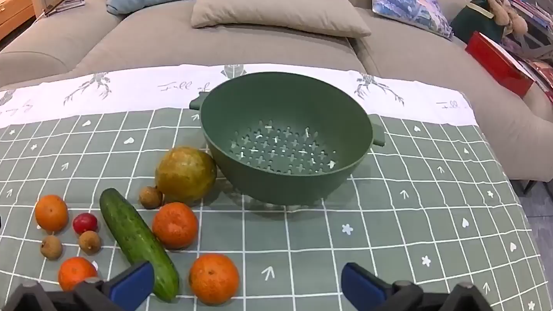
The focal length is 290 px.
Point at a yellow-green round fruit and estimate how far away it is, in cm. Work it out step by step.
Location: (186, 171)
Endpoints: (156, 170), (215, 178)
Apparent span = √((215 − 156)² + (178 − 170)²) = 60 px
Actual span ≈ 6.6 cm
Depth = focal length × actual span ÷ apparent span = 290 × 6.6 ÷ 60 = 31.9 cm
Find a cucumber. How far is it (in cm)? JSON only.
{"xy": [139, 244], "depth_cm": 26.6}
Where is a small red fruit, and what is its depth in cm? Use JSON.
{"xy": [85, 222], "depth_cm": 29.6}
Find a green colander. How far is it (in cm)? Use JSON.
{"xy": [285, 136], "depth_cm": 41.6}
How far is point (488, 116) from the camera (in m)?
0.542
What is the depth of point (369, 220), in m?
0.332
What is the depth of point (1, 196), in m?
0.334
